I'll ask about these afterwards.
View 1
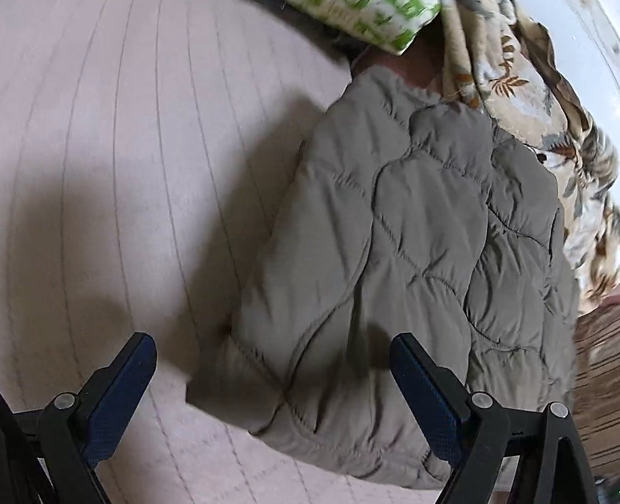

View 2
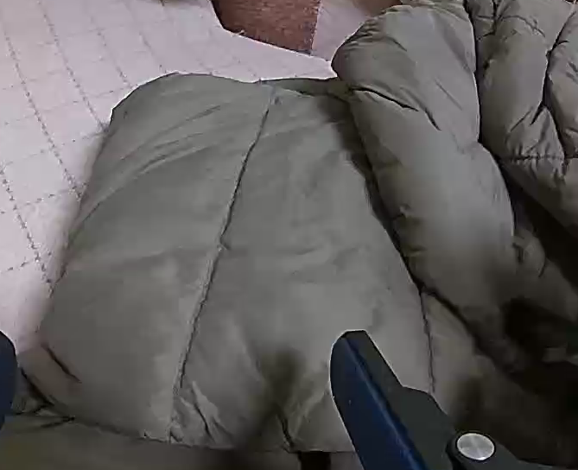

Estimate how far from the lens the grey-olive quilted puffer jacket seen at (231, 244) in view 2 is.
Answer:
17 cm
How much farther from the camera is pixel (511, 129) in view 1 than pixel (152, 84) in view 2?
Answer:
15 cm
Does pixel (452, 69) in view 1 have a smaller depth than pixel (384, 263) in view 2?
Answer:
No
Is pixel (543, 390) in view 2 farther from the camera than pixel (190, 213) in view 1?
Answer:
No
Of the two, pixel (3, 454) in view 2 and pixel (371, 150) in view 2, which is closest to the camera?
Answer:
Pixel (3, 454) in view 2
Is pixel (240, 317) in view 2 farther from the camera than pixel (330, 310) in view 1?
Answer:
Yes
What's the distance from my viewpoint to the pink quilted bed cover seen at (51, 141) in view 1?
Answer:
14 cm
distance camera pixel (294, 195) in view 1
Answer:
15 cm
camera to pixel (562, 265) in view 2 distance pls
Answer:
18 cm
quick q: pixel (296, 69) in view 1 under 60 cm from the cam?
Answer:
Yes
